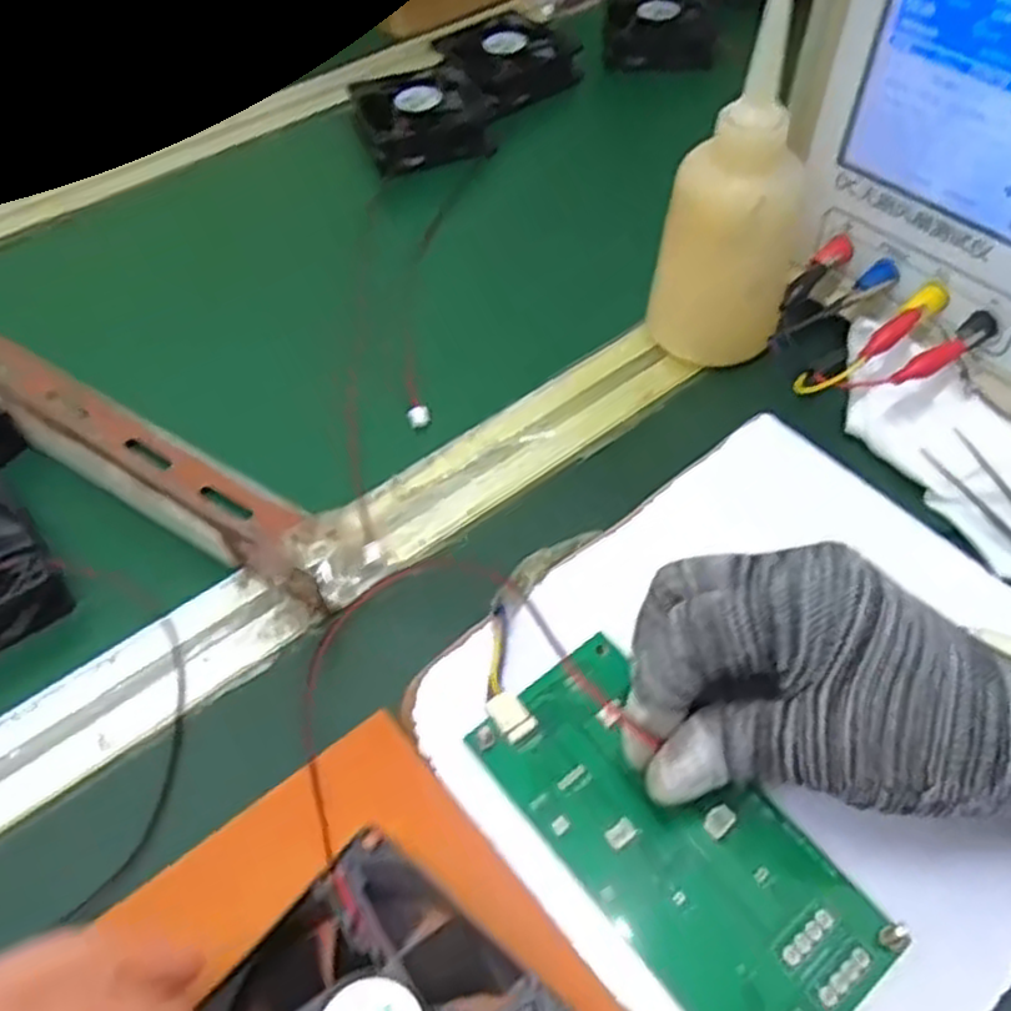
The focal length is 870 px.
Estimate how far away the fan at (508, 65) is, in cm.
60.7
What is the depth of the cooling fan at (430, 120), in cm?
56.9
